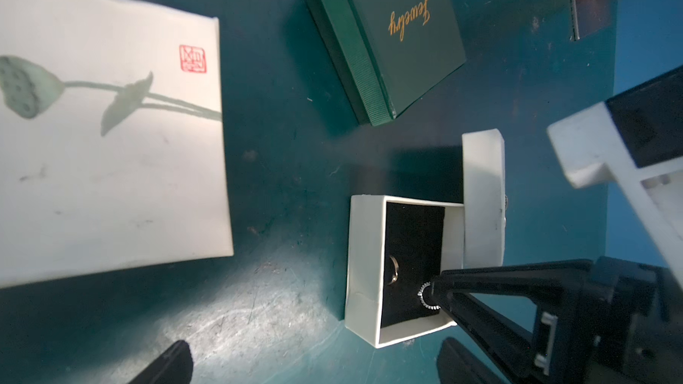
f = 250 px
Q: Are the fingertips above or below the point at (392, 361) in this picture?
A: above
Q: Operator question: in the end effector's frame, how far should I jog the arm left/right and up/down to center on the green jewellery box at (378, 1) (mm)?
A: right by 34 millimetres, then up by 113 millimetres
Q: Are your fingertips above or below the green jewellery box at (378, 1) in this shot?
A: below
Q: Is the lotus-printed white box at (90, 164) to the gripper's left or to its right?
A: left
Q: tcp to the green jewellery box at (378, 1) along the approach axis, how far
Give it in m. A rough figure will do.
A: 0.10 metres
